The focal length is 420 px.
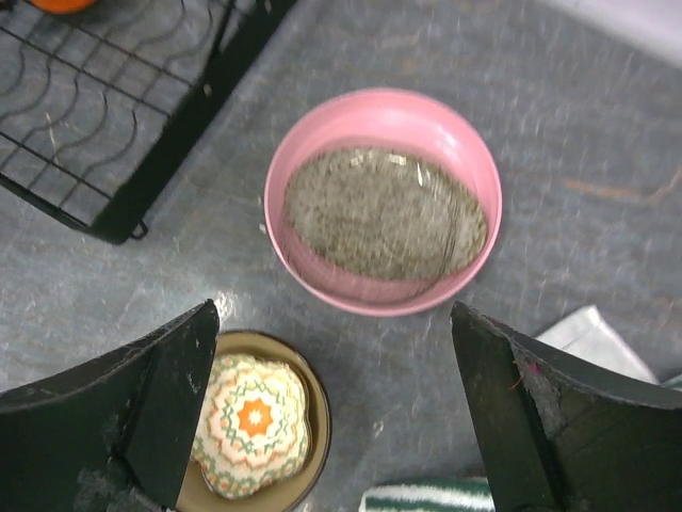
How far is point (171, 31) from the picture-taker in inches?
16.84

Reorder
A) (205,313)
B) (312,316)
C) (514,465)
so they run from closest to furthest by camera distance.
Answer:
(514,465)
(205,313)
(312,316)

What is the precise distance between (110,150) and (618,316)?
1.594 feet

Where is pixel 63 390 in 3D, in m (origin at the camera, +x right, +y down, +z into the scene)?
(-0.050, 0.024, 0.075)

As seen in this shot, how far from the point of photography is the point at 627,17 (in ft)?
1.341

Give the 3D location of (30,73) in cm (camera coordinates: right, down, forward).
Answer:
(-31.8, -18.9, 42.4)

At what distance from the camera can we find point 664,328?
0.345m

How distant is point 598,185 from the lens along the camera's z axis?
14.71 inches

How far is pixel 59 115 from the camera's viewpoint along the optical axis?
0.412m

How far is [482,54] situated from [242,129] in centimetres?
24.6

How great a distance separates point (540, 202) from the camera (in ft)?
1.222

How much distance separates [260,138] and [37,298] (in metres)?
0.250

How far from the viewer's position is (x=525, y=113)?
1.284 feet

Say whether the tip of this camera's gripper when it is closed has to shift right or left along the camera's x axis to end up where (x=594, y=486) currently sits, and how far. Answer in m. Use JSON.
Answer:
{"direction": "right", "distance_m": 0.045}

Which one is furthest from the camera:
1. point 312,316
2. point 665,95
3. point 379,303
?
point 665,95

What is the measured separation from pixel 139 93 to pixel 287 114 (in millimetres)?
153

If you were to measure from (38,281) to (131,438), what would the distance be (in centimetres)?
37.0

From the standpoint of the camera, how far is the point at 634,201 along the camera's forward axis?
0.369 m

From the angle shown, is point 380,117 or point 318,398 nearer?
point 318,398

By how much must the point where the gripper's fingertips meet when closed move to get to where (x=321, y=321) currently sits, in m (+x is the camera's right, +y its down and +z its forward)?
(-0.013, 0.035, 0.210)

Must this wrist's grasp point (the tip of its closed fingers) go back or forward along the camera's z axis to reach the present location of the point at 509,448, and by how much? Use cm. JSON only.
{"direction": "back", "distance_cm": 4.9}

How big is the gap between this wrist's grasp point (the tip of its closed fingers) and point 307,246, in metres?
0.210

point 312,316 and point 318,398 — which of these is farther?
point 312,316

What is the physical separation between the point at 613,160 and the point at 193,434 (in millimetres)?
414

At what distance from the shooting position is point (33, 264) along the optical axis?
38.1 centimetres

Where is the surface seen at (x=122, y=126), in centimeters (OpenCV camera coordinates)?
(-21.4, -12.8, 40.7)

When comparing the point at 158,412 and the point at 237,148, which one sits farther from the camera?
the point at 237,148
